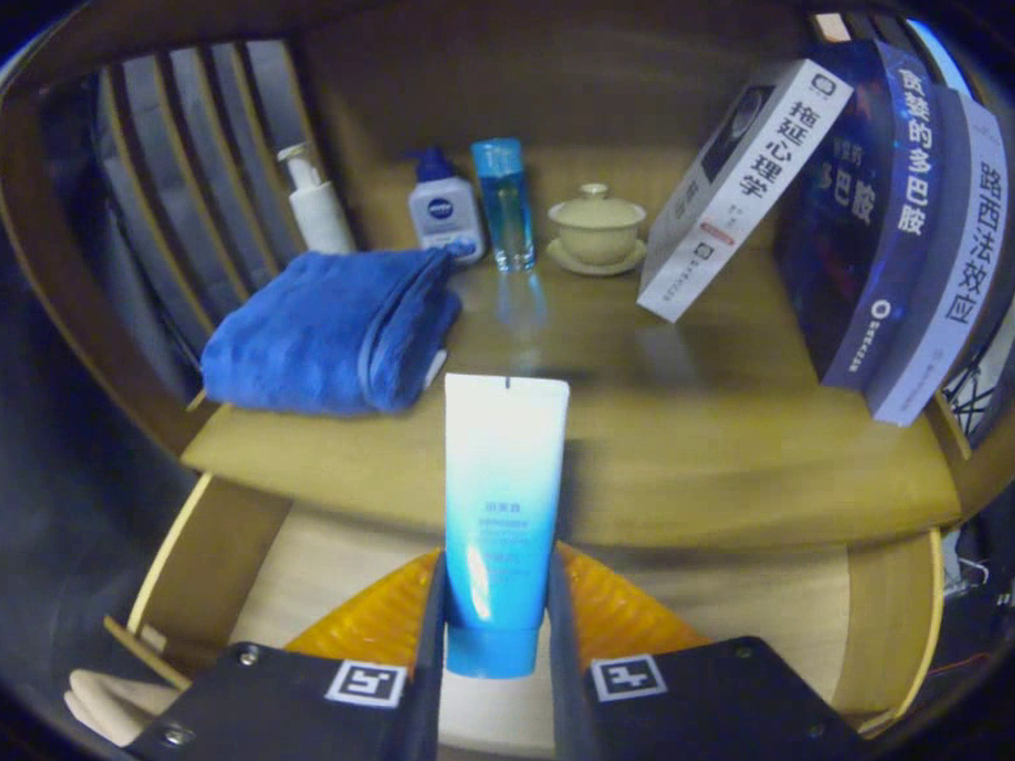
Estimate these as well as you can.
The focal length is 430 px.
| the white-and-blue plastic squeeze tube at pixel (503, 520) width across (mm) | 33 |
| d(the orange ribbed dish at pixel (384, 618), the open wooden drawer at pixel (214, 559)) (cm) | 27.2 |
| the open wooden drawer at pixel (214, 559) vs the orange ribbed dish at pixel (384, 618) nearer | orange ribbed dish |
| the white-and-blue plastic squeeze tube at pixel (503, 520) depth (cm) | 12.0 |
